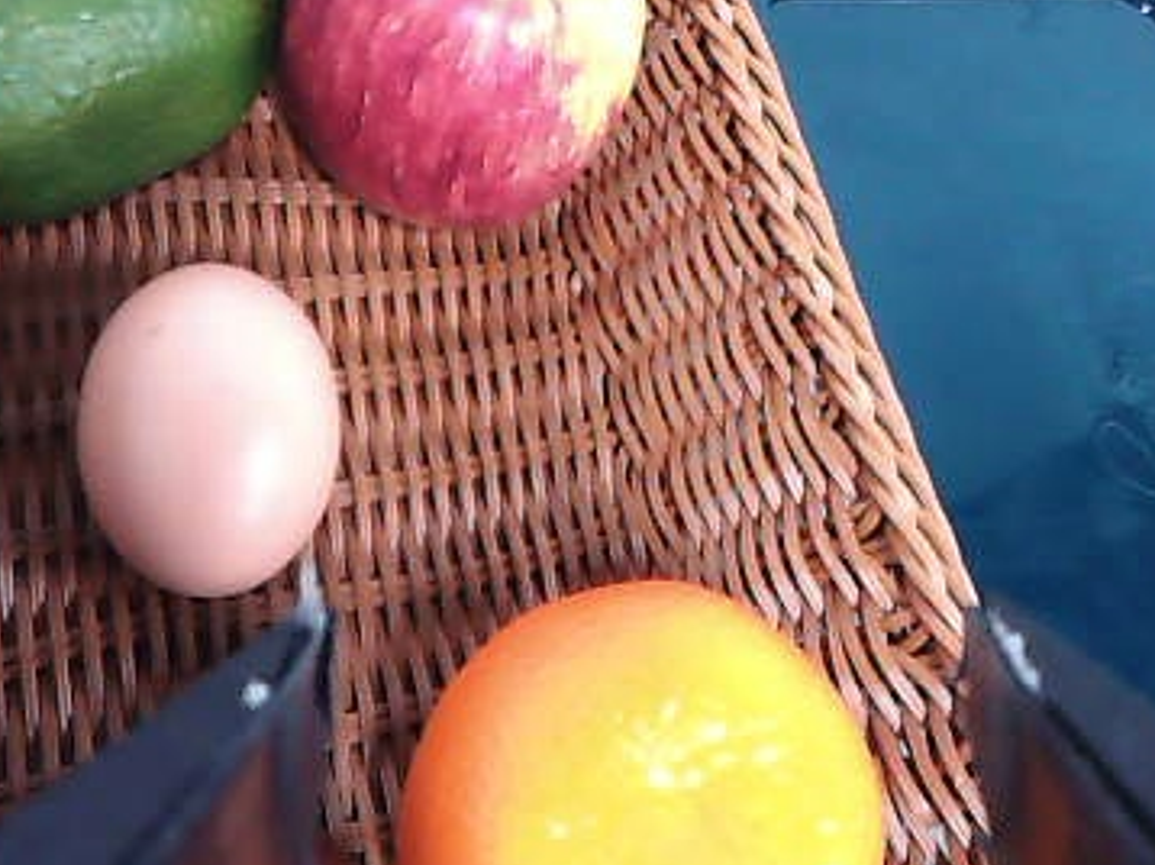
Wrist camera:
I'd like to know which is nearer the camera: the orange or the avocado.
Going with the orange.

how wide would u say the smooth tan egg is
That'd be about 43 millimeters.

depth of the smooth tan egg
I'd estimate 244 millimeters.

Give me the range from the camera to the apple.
267 millimeters.

